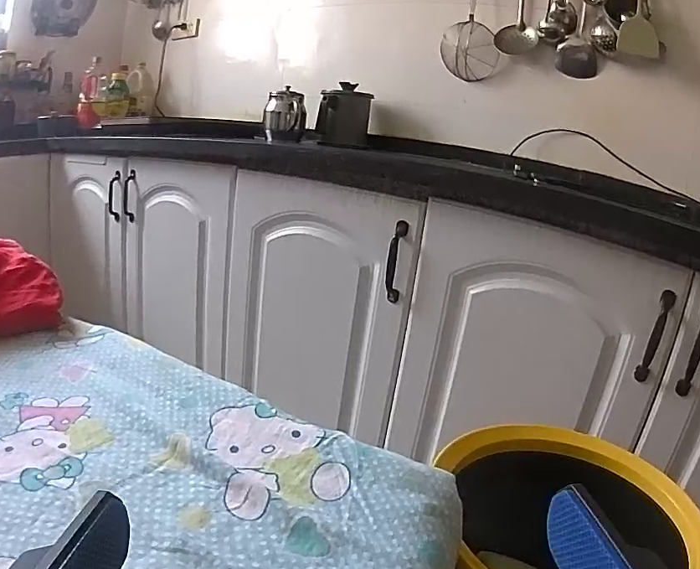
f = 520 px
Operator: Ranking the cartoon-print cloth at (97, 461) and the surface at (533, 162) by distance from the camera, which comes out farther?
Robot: the surface at (533, 162)
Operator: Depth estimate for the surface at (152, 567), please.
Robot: approx. 21.6 cm
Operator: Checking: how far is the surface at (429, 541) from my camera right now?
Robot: approx. 26.8 cm
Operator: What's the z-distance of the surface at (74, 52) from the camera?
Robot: approx. 177.1 cm
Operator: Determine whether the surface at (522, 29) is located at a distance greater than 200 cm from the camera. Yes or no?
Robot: no
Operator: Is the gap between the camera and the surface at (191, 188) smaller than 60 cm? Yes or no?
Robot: no
